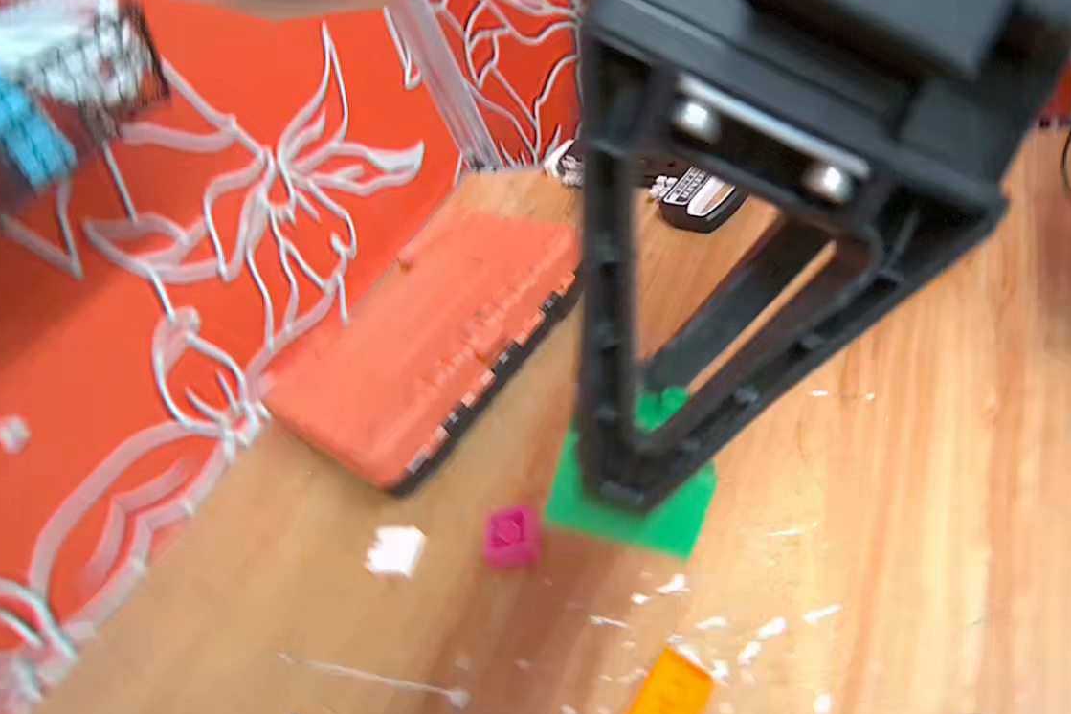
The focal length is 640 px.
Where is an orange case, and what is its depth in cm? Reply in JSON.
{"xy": [374, 388], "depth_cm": 51.6}
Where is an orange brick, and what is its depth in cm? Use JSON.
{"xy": [674, 695], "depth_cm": 34.7}
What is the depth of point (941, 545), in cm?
35.4
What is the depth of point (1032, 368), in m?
0.405
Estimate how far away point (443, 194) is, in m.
0.892
